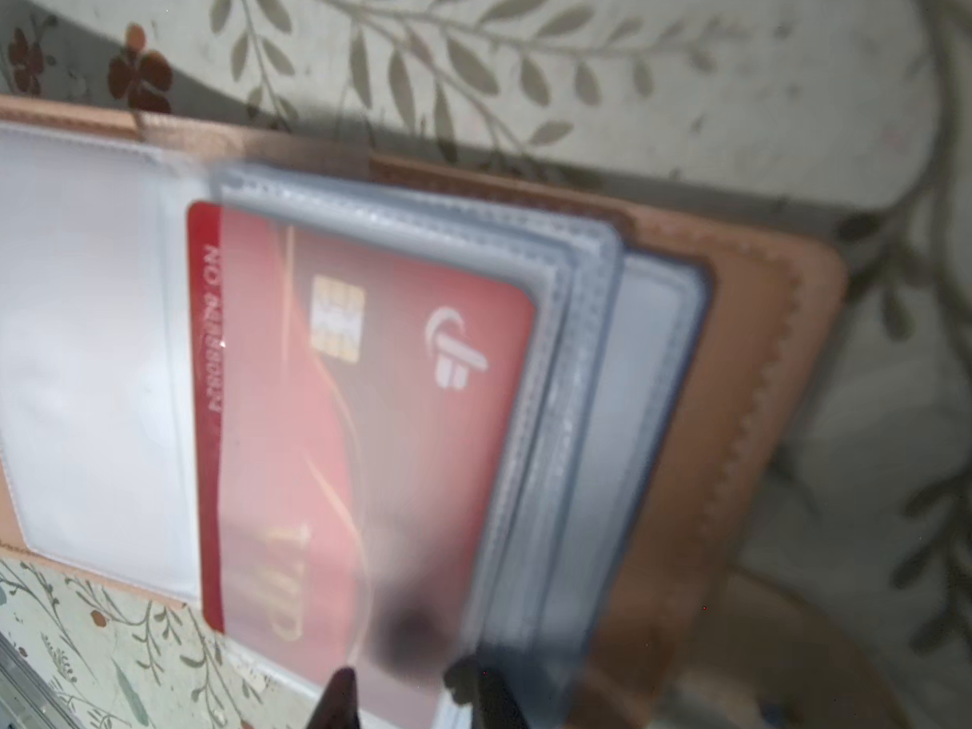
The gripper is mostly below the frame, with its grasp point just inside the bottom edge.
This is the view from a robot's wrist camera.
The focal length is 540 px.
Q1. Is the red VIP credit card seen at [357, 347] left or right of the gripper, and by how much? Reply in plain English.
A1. Roughly 10 millimetres left.

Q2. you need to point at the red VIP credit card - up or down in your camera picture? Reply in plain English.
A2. Up, toward the red VIP credit card.

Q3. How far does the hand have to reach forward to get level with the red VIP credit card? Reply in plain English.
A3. Roughly 7 millimetres ahead of the tips.

